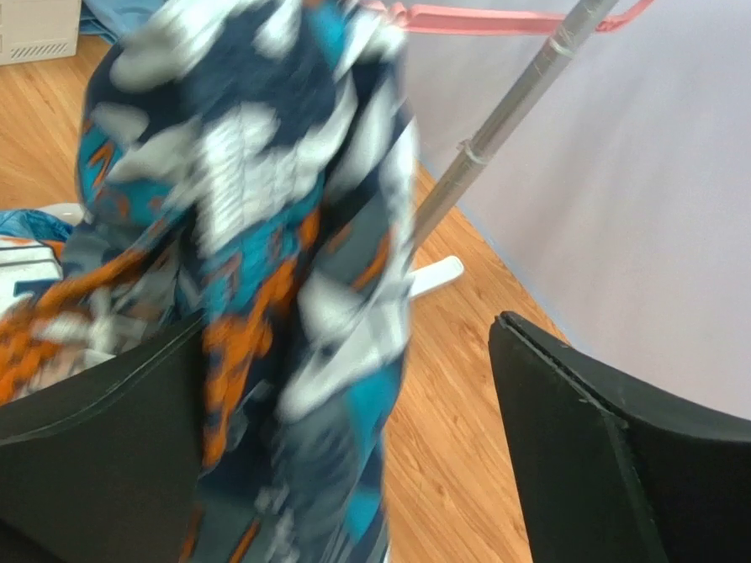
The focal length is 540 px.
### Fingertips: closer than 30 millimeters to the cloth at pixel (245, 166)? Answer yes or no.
no

